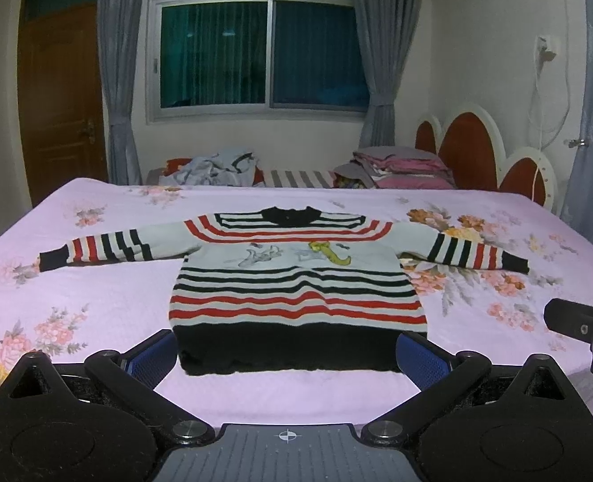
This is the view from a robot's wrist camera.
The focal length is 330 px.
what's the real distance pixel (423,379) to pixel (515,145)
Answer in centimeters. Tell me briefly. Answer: Pixel (423,379) and pixel (515,145) are 178.5 cm apart.
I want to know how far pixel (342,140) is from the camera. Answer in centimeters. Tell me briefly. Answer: Pixel (342,140) appears at a camera distance of 241.3 cm.
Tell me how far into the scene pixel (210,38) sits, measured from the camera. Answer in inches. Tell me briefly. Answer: From the viewpoint of this photo, pixel (210,38) is 79.9 in away.
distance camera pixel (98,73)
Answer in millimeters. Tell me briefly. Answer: The camera sees pixel (98,73) at a depth of 1906 mm.
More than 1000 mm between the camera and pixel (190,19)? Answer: Yes.
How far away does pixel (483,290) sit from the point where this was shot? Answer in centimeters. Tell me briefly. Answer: The distance from the camera to pixel (483,290) is 59.8 cm.
